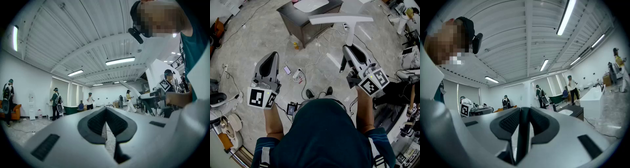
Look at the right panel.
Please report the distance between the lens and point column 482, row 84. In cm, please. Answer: Somewhere near 306.5 cm.
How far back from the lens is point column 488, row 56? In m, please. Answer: It's roughly 1.344 m from the lens.
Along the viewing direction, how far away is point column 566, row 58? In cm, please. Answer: About 259.1 cm.
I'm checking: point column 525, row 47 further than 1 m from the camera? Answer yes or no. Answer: Yes.
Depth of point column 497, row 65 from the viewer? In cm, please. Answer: It's 193.6 cm away.
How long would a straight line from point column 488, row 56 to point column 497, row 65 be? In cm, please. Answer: The distance is about 61.0 cm.
